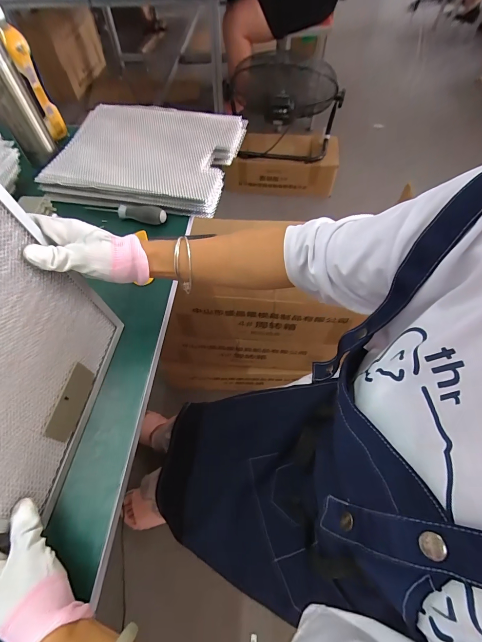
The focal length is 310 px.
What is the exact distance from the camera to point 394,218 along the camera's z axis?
0.926ft

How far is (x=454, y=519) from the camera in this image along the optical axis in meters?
0.198

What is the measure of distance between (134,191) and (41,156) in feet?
0.898

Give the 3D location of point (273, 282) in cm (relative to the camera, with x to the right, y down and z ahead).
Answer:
(3.9, -4.8, 39.5)

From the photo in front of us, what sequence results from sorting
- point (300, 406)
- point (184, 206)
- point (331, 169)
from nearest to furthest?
point (300, 406), point (184, 206), point (331, 169)

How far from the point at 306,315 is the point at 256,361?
0.289 m

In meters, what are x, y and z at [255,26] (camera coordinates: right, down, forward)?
(0.066, -1.490, 1.626)

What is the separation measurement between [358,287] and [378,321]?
43mm

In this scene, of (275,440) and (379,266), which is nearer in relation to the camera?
(379,266)

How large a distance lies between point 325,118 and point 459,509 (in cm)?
232.1

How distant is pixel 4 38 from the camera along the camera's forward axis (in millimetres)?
545

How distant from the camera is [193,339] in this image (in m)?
0.866

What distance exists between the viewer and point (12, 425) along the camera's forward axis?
281 millimetres

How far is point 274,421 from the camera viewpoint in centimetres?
51.1

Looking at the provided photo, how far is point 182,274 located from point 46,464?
0.256 metres

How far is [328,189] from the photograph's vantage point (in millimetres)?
1693

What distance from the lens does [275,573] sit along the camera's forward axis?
16.40 inches

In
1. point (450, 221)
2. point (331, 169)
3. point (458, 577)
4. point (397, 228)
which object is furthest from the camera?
point (331, 169)

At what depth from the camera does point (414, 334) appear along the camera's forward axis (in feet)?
0.883

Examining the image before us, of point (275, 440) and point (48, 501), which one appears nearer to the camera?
point (48, 501)

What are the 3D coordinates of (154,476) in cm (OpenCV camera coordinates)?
(-16.2, 29.1, 56.6)

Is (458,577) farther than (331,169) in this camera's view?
No

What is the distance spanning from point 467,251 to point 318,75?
1521 mm
